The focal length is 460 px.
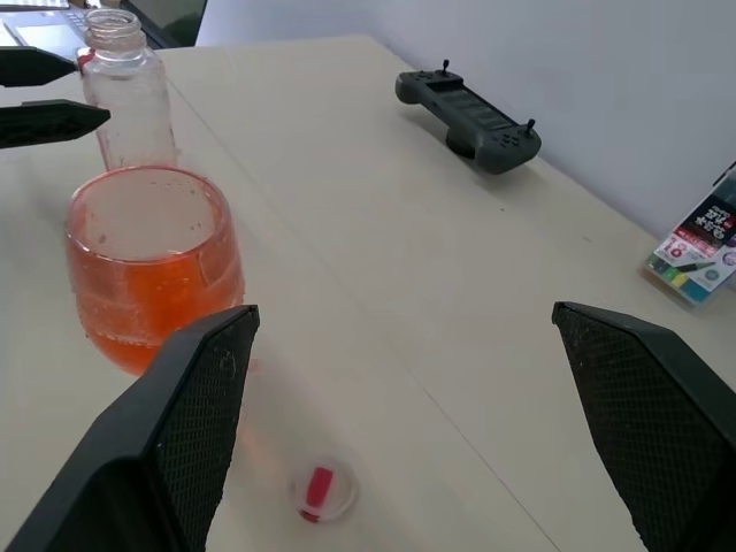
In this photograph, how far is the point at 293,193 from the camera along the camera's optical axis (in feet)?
1.540

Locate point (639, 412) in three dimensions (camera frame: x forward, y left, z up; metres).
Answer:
(0.074, -0.045, -0.023)

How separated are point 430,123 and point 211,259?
525 mm

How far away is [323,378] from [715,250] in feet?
1.316

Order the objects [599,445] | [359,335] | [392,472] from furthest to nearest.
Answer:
1. [359,335]
2. [392,472]
3. [599,445]

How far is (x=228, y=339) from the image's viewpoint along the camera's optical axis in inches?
3.30

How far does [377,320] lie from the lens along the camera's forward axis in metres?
0.373

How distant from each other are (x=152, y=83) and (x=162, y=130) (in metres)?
0.040

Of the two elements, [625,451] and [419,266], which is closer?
[625,451]

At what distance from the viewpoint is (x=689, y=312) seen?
18.17 inches

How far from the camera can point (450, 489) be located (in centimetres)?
28.6

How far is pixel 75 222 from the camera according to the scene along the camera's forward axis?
6.55 inches

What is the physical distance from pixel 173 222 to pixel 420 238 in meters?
0.305

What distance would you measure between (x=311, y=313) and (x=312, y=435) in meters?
0.103

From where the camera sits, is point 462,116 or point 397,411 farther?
point 462,116

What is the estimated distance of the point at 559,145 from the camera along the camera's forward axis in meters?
0.611

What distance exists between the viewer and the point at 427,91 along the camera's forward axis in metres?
0.584

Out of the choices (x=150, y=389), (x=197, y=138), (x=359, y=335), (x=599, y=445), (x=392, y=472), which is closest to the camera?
(x=150, y=389)

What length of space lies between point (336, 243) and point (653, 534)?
14.66 inches

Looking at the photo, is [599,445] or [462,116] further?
[462,116]

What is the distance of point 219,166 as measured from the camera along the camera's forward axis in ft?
1.574

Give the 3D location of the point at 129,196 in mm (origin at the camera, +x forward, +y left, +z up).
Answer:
(181, 95, 31)

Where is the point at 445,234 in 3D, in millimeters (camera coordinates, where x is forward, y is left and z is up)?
(470, -84, 42)
